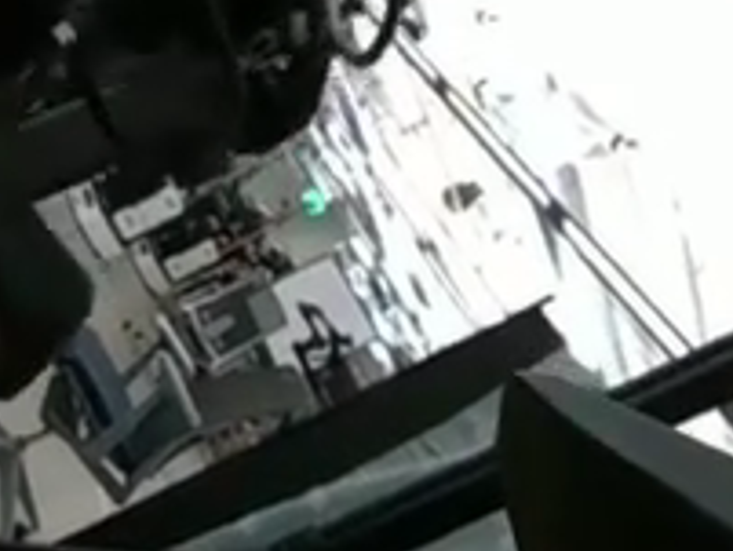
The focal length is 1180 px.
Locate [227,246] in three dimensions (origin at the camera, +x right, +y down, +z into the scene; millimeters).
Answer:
(-581, -120, 4856)

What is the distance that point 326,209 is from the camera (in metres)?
4.948

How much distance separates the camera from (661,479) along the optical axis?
0.292 feet

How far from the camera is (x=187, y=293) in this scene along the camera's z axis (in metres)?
4.744

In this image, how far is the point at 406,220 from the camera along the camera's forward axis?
4.960 metres

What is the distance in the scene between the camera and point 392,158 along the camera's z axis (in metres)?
5.033

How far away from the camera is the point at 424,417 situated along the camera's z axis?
3.053 m

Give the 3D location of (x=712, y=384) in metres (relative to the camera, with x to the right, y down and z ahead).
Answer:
(0.217, 0.070, 0.834)

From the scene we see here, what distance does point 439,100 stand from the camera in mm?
5096

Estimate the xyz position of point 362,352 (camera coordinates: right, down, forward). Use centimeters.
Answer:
(-3.8, 30.0, 478.6)

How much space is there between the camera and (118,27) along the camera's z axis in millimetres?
347

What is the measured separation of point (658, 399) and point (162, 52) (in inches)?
21.85

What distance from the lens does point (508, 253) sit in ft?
16.170
